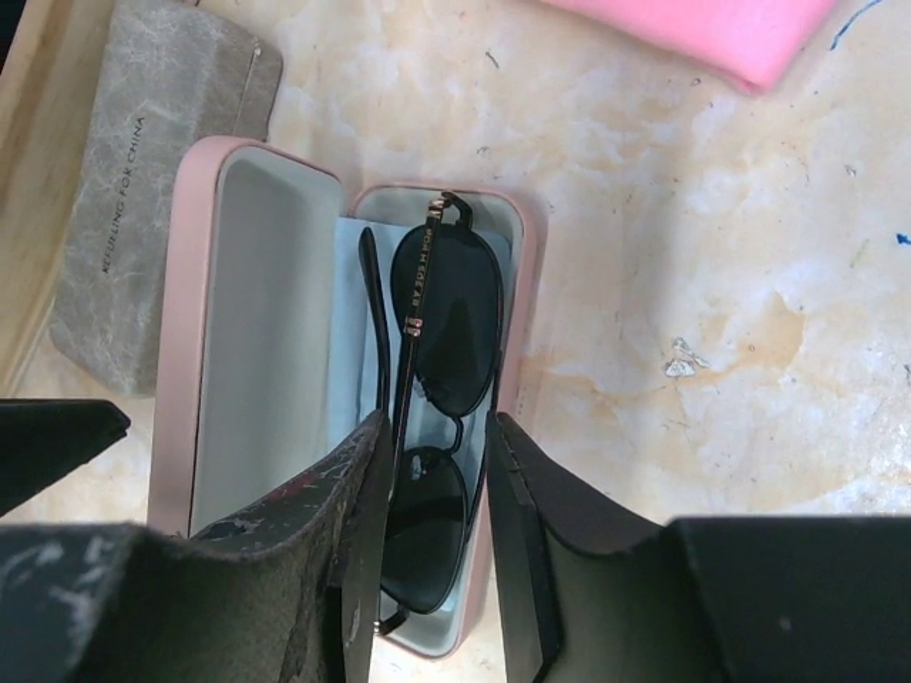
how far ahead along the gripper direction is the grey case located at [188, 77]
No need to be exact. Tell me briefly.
Still 13 cm.
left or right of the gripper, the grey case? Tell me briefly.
Left, that's it.
